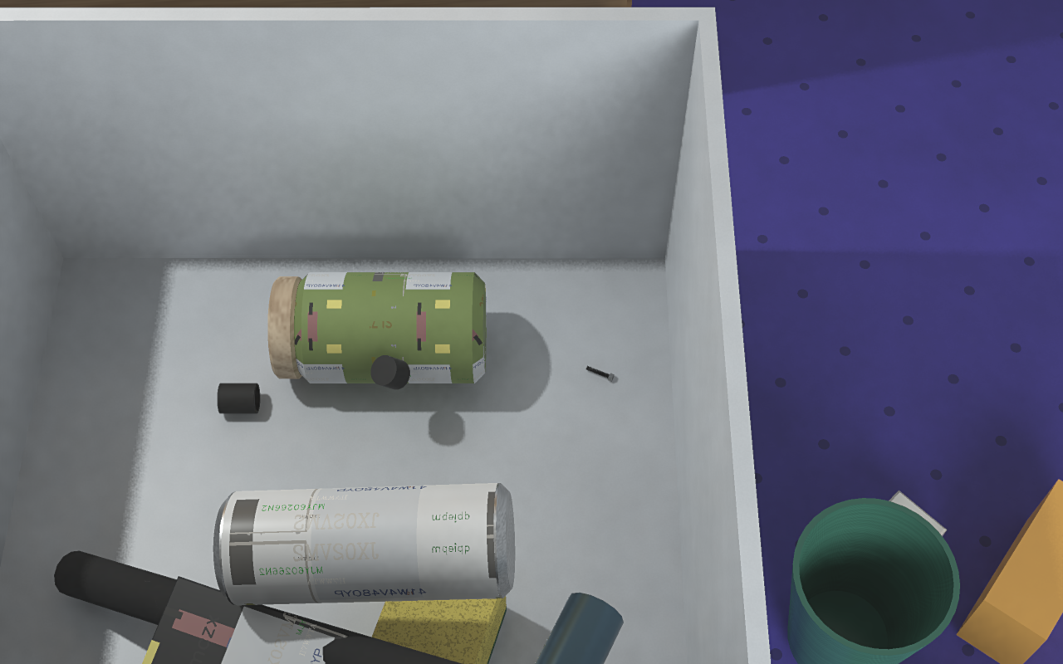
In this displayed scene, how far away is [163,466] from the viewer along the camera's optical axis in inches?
32.30

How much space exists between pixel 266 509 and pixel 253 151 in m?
0.244

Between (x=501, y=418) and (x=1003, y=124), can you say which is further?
(x=1003, y=124)

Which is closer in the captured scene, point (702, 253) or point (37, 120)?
point (702, 253)

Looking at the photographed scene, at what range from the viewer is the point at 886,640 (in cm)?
76.5

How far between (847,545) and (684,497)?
0.091m

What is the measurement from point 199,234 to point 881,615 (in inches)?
18.25

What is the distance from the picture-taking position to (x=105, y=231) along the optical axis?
2.848ft

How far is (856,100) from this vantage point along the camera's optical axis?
962 mm

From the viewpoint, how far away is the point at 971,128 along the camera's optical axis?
37.36 inches

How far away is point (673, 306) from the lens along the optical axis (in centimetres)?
83.4

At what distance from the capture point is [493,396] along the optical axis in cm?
84.3

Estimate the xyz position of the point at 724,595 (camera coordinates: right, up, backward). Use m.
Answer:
(0.084, -0.114, -0.608)

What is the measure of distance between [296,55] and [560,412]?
0.261m

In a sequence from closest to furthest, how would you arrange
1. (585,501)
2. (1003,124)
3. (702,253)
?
(702,253)
(585,501)
(1003,124)

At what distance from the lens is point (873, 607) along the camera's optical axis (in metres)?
0.774

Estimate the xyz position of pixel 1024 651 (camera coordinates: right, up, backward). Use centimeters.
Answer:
(25.8, -16.7, -73.5)
